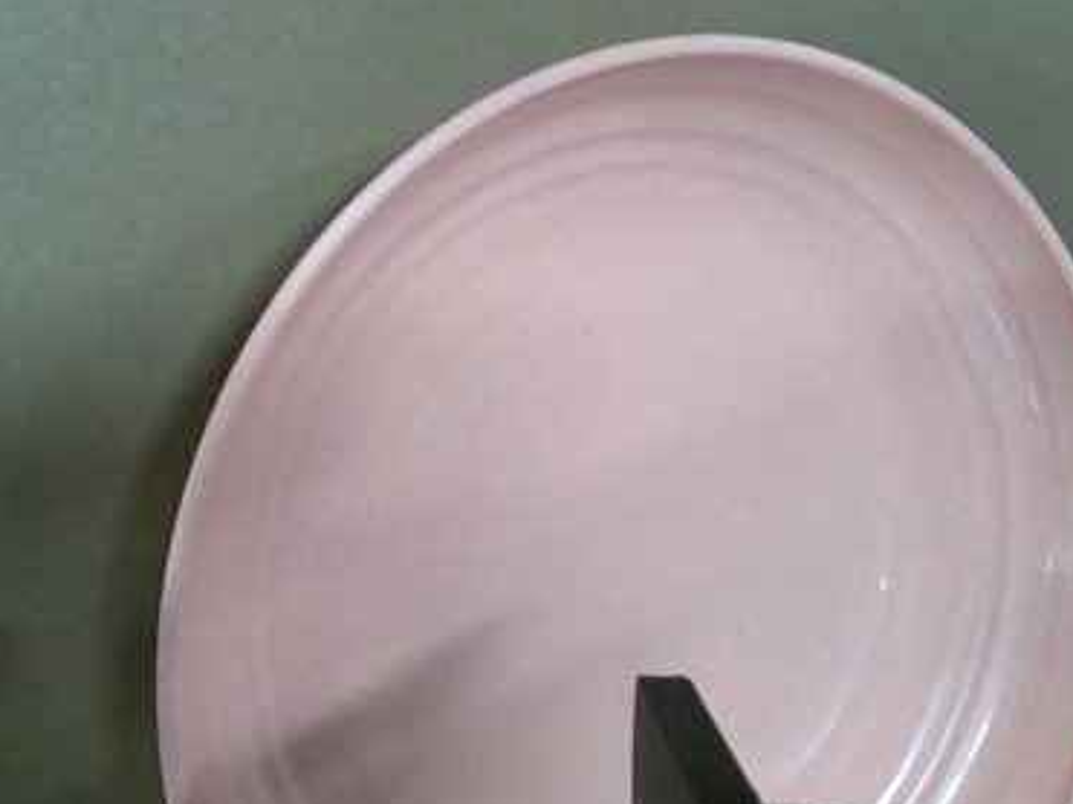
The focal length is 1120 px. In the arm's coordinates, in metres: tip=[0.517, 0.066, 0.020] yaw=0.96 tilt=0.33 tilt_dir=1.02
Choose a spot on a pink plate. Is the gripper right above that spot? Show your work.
Pink plate: pixel (698, 365)
Spot straight below the gripper: (270, 646)
Error right in the picture ~ 0.088 m
Error up in the picture ~ 0.041 m
Picture right, in the arm's axes = (cos(yaw), sin(yaw)) = (cos(0.96), sin(0.96)) = (0.574, 0.819)
Picture up, in the arm's axes = (-sin(yaw), cos(yaw)) = (-0.819, 0.574)
Move = error right * picture right + error up * picture up = 0.088 * (0.574, 0.819) + 0.041 * (-0.819, 0.574) = (0.017, 0.096) m
Goal = tip + move = (0.517, 0.066) + (0.017, 0.096) = (0.534, 0.162) m
Distance to move = sqrt(0.017**2 + 0.096**2) = 0.097 m
Lined up (within 0.02 m)? 0.097 >= 0.02, so no
